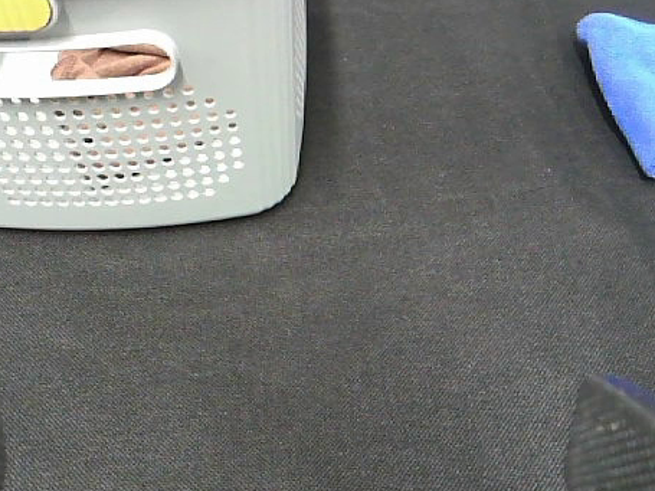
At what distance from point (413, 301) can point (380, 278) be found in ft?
0.081

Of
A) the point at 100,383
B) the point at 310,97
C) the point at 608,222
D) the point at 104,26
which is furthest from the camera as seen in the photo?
the point at 310,97

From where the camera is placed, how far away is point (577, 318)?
407 millimetres

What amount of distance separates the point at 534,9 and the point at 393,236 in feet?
0.897

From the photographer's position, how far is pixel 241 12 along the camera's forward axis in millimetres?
331

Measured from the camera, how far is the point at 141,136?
1.262 feet

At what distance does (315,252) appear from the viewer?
44.0 centimetres

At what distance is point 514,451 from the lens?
14.19 inches

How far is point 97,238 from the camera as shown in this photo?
45.5cm

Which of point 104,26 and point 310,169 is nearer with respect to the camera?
point 104,26

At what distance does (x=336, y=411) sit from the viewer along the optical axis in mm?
375

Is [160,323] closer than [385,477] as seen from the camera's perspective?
No

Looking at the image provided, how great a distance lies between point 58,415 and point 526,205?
1.005 ft

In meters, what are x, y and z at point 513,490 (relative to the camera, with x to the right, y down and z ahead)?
(0.088, 0.117, 0.348)

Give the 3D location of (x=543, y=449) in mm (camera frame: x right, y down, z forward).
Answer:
(106, 101, 361)

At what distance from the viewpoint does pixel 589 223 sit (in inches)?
17.74

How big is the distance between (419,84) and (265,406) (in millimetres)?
282

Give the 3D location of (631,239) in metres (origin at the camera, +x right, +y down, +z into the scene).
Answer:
(0.182, -0.004, 0.441)

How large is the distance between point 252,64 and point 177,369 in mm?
171

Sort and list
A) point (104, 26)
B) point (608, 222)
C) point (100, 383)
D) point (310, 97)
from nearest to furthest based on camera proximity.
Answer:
1. point (104, 26)
2. point (100, 383)
3. point (608, 222)
4. point (310, 97)

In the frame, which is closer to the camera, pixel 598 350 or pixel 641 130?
pixel 598 350

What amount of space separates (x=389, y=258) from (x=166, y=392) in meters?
0.153

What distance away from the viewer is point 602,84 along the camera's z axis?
0.511 meters
